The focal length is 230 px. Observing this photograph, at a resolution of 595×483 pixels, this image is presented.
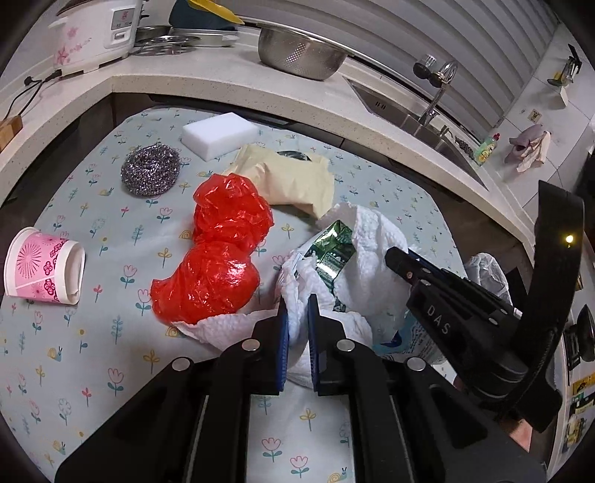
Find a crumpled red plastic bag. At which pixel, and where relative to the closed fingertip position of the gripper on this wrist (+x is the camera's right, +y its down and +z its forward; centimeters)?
(223, 246), offset (-5.3, -3.1, 2.6)

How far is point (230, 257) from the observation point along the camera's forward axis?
154 mm

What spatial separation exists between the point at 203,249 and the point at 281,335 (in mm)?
94

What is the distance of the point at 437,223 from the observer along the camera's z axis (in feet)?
1.311

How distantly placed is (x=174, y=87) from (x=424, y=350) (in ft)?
1.648

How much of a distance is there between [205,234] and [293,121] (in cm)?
31.3

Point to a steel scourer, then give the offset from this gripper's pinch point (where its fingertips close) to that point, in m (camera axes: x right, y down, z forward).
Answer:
[151, 171], offset (-0.161, -0.111, 0.075)

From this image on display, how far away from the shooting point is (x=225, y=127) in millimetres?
294

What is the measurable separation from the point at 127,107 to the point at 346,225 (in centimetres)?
48.3

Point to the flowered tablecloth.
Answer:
(93, 353)

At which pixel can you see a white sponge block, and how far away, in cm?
(219, 134), 27.9 cm

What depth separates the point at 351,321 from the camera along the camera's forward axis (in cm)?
14.9

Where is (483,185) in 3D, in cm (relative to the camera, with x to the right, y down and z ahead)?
(69.0, -20.5, 62.5)

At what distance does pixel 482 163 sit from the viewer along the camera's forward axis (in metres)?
0.846

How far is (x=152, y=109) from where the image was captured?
32.2cm

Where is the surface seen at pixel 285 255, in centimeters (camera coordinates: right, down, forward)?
(-1.3, 1.4, 23.6)

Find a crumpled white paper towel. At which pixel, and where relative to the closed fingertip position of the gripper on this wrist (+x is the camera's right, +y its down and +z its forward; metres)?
(372, 242), offset (0.066, -0.034, 0.066)

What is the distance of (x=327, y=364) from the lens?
74 millimetres

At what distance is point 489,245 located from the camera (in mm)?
716

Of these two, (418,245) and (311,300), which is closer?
(311,300)

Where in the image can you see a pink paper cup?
[45,268]

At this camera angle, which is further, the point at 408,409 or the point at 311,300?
the point at 311,300

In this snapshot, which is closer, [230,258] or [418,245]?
[230,258]
